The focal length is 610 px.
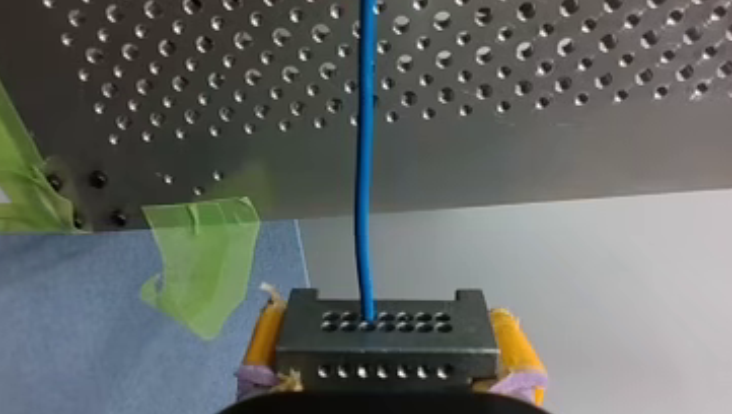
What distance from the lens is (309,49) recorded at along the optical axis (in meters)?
0.32

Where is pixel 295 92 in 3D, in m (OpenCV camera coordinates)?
(-0.038, -0.061, 0.332)

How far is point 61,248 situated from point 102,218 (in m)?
0.11

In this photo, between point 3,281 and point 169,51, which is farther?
point 3,281

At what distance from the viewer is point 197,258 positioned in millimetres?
405

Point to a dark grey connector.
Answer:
[386, 343]

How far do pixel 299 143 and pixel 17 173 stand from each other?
177 mm

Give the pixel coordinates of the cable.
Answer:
[366, 128]

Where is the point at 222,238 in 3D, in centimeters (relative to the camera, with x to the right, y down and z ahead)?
(-9.3, 2.0, 39.7)

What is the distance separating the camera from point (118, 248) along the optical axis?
1.573 ft

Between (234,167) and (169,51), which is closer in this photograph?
(169,51)

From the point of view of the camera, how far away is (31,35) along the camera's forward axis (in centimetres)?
32.2

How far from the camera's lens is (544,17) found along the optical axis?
299 millimetres

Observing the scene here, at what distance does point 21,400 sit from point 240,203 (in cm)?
31.0

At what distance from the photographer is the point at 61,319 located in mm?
500

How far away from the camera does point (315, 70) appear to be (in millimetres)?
323

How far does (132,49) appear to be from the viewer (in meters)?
0.33

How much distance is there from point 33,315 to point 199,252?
0.19m

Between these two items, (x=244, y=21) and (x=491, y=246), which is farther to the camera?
(x=491, y=246)
